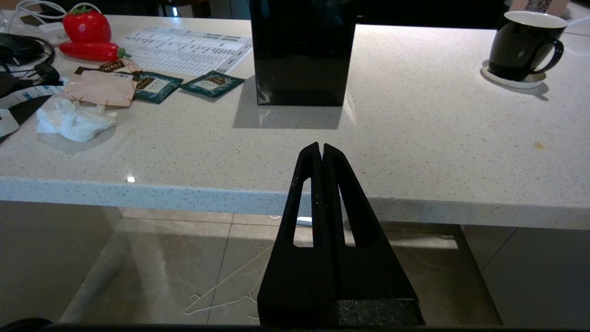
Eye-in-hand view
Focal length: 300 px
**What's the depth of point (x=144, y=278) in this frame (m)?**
Approximately 1.120 metres.

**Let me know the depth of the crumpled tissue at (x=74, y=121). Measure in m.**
I'd say 0.353 metres.

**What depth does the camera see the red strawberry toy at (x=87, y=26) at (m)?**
I'd estimate 0.543 metres.

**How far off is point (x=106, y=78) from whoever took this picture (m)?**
It's about 0.463 metres away.

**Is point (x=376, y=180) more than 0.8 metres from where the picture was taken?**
nope

